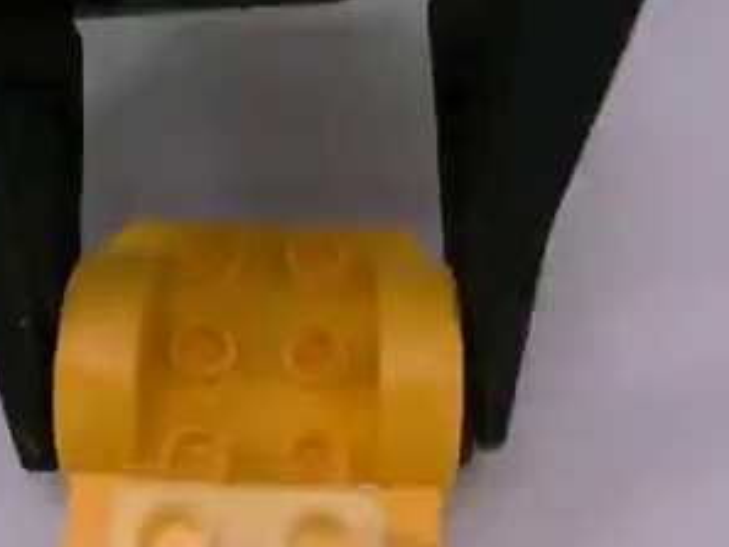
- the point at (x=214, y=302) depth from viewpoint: 5.3 inches
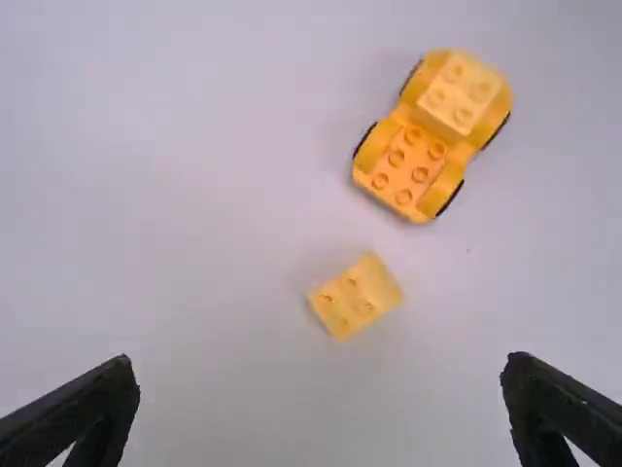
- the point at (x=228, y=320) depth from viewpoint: 9.1 inches
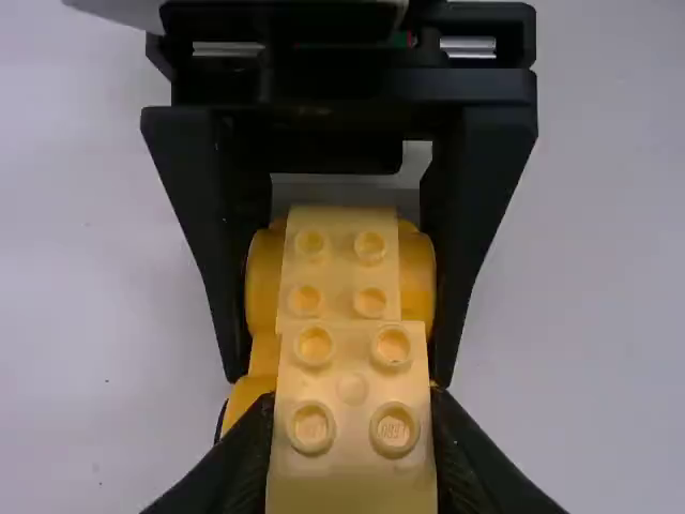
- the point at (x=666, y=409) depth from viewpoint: 5.3 inches
